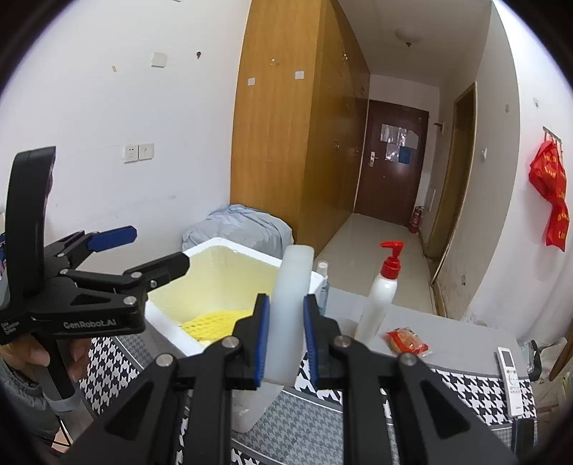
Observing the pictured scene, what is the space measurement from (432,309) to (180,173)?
214.6 centimetres

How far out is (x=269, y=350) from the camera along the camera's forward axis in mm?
108

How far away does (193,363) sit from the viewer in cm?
6.9

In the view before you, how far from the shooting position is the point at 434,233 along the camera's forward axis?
2.263 metres

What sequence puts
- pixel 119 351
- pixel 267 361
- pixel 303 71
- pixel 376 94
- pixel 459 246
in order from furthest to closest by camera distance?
pixel 376 94 > pixel 459 246 > pixel 303 71 > pixel 119 351 > pixel 267 361

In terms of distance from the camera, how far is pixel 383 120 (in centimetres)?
293.4

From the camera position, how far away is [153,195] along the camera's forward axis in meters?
1.026

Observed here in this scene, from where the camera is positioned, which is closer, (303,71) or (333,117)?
(303,71)

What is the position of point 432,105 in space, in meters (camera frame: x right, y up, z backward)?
(2.363, 2.242, -2.429)

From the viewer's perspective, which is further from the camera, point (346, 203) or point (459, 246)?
point (346, 203)

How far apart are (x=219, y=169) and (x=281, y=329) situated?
4.995 ft

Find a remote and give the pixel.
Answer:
[512, 379]

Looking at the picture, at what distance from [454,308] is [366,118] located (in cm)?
315.9

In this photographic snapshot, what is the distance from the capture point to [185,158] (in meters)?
1.146

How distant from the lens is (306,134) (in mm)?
1217

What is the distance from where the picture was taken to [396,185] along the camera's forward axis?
324.8 centimetres

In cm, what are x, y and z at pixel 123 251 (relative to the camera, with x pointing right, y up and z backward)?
(-86.7, -4.3, -93.1)

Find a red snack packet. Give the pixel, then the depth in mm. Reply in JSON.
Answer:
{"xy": [407, 342], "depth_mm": 324}

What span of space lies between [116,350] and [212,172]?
4.389ft
